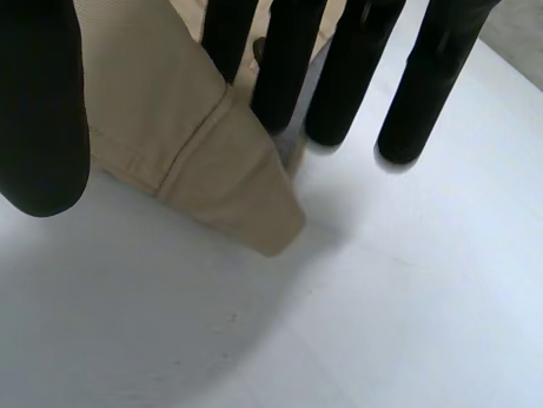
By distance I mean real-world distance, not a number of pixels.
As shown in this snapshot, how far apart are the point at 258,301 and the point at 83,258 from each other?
0.178 ft

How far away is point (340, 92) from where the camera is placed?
0.158 meters

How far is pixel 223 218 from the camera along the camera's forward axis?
14.9 centimetres

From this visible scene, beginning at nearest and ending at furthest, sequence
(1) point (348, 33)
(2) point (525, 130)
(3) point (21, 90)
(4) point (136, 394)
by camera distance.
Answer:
(3) point (21, 90)
(4) point (136, 394)
(1) point (348, 33)
(2) point (525, 130)

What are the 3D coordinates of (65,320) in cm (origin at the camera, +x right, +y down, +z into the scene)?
(-5.1, 2.9, 11.0)

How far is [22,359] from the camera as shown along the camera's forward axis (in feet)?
0.330

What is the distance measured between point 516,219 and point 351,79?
17.9 centimetres

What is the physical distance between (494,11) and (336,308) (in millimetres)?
541

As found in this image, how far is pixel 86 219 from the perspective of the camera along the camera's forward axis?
0.422 ft

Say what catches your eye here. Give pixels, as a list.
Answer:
- shorts [177,120]

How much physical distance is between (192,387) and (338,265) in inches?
3.02

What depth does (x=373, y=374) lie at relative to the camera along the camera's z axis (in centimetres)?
15.1

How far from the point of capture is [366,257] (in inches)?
7.34

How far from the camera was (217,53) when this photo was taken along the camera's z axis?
0.160m

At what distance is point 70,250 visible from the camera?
12.1 cm

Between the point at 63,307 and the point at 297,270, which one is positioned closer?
the point at 63,307

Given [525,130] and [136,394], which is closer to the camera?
[136,394]

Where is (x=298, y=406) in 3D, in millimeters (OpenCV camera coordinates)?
(7, 56, 130)
